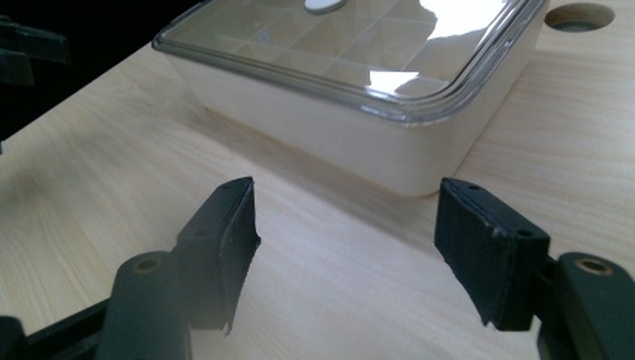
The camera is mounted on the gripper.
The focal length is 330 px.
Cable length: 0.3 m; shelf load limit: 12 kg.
Operator: Which one's nearer, the spot at (87, 329) or the spot at (382, 311)?
Robot: spot at (87, 329)
Operator: am i right that the spot at (471, 110) is further from camera than the spot at (539, 146)
Yes or no?
Robot: No.
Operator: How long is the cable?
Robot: The cable is 0.3 m long.
Operator: Estimate depth: the box at (337, 128). In centimetres, please.
Robot: 19.8
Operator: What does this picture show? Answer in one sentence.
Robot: A cream-coloured container with a clear lid sits on a light wood-grain table, with your two dark gripper fingers open in front of it.
Operator: How far does the spot at (258, 230) lie from the point of view of this shot, in centimetres?
Robot: 23.3
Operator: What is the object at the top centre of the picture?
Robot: It is a cream-coloured box with compartments and a clear lid.
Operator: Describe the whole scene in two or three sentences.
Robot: Your open black gripper fingers reach in from the lower left and lower right over a pale wood-grain tabletop. Beyond them is a cream container divided into compartments, covered by a transparent lid that reflects bright light. There is a round hole in the table at the upper right, and the upper left corner is dark.
